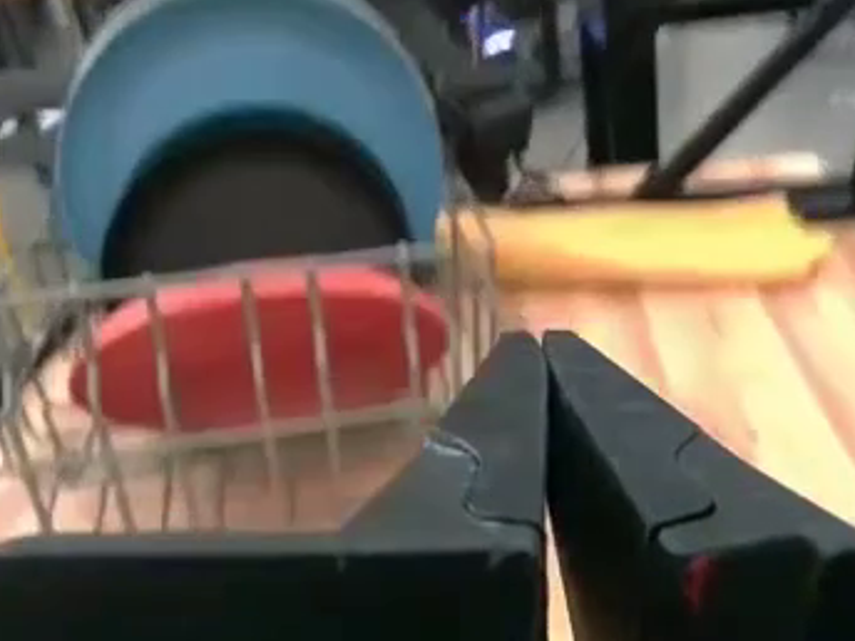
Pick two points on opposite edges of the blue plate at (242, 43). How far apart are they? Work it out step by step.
Real size: about 22.4 cm
Opposite edges: (62, 123), (428, 96)
Apparent size = sqrt((428 - 62)^2 + (123 - 96)^2) = 367 px
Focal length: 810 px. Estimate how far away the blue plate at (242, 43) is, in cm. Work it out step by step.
Depth = focal length * real size / apparent size = 810 * 22.4 / 367 = 49.4 cm
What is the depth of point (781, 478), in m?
0.452
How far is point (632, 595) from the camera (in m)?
0.066
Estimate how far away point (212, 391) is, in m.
0.435
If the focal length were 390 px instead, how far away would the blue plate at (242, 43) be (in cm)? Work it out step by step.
Depth = focal length * real size / apparent size = 390 * 22.4 / 367 = 23.8 cm
